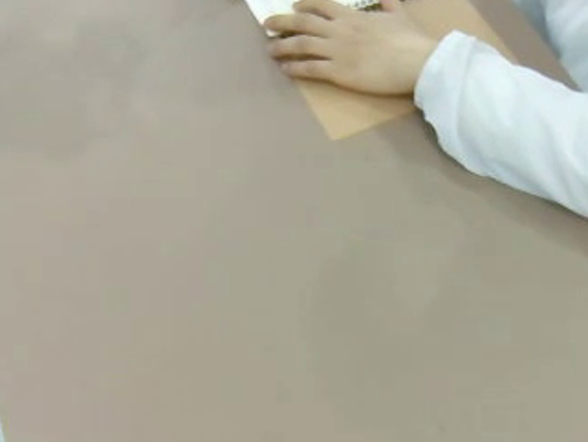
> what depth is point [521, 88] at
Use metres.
approximately 0.521 m
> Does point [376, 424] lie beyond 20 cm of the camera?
yes
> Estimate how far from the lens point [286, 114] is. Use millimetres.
approximately 607 mm
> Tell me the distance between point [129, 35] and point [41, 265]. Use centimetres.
approximately 26.5 cm
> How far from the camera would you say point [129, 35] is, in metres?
approximately 0.678 m
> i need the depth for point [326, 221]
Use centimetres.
approximately 55.0 cm
